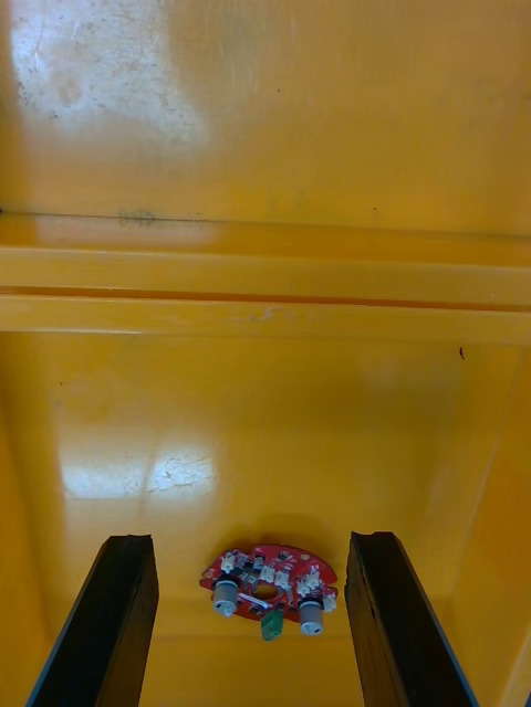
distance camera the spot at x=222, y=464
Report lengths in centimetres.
27.0

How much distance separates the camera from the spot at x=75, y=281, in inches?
6.4

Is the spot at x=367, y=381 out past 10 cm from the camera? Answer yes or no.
yes

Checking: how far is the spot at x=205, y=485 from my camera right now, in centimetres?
27.6

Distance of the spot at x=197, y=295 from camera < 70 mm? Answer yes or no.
no

